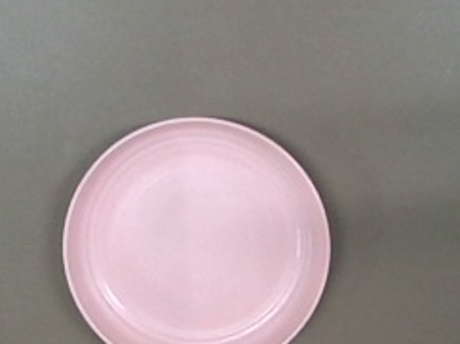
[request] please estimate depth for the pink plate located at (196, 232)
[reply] The pink plate located at (196, 232) sits about 565 mm away.
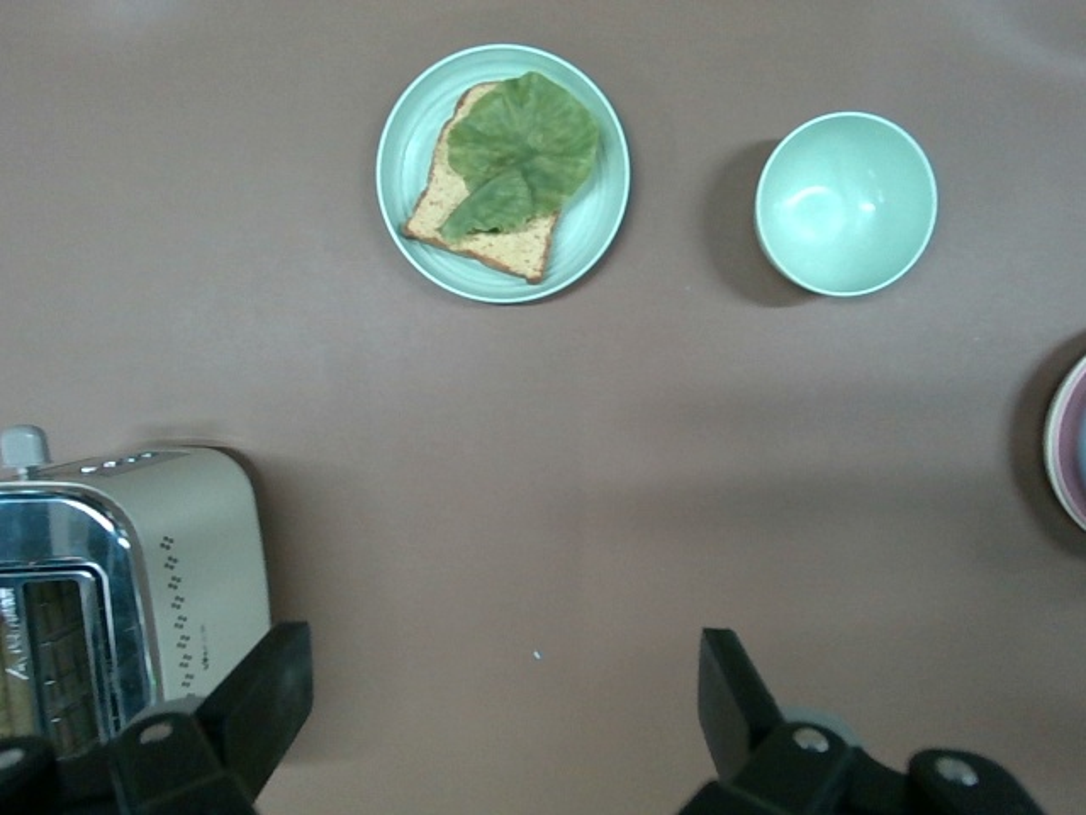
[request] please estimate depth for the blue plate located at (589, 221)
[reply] The blue plate located at (589, 221) sits about 528 mm away.
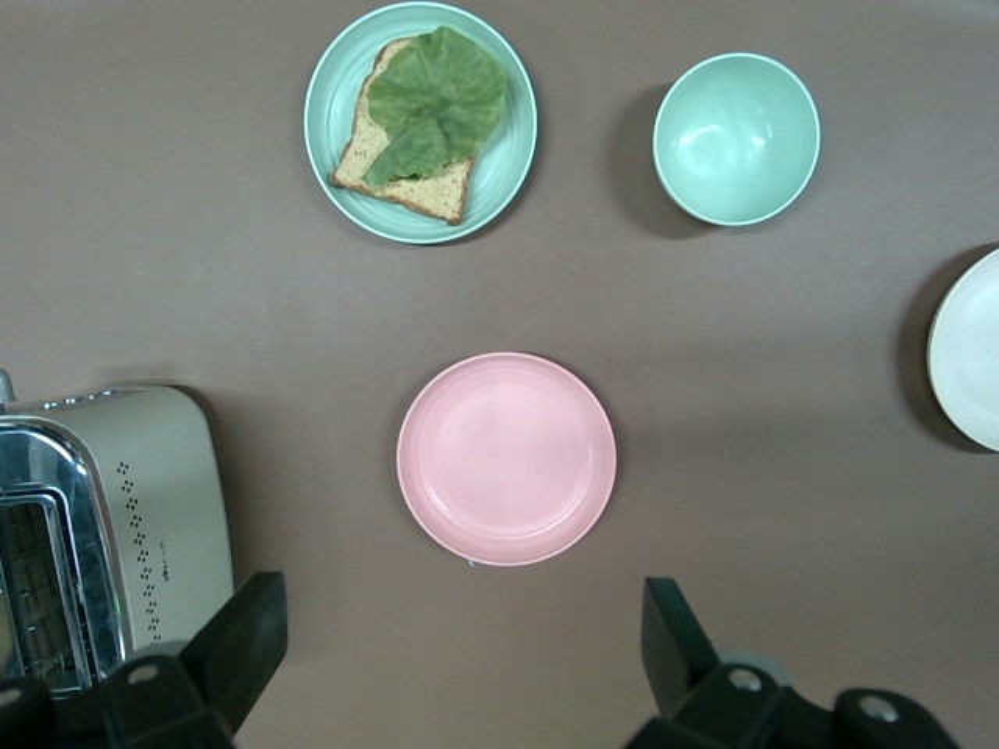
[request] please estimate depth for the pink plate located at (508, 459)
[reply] The pink plate located at (508, 459) sits about 566 mm away.
